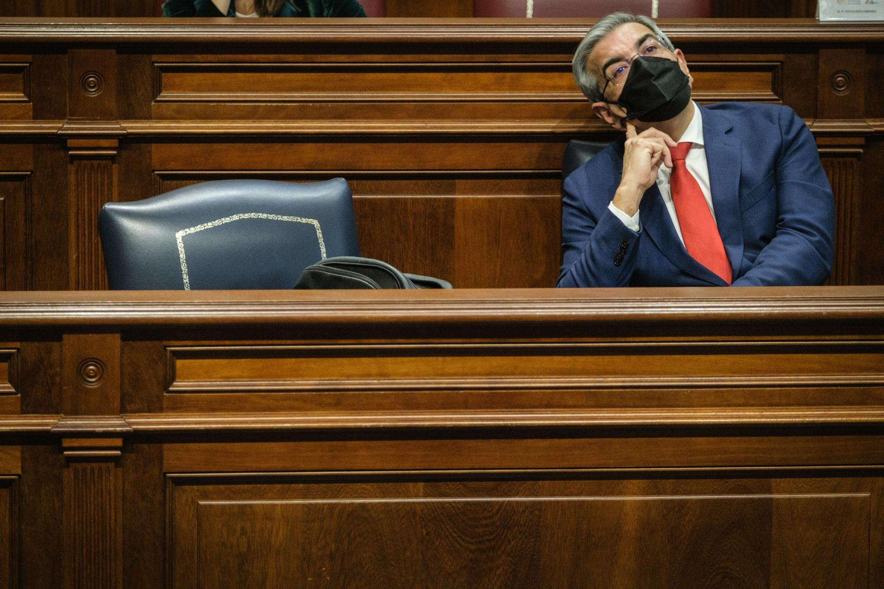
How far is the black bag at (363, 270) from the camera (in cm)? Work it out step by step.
Opposite edges: (295, 286), (451, 285)
Real size ≈ 28.9 cm
Size in pixels = √((451 − 295)² + (286 − 285)²) = 156 px
Focal length ≈ 3940 px
Depth = focal length × real size / size in pixels = 3940 × 28.9 / 156 = 729.9 cm
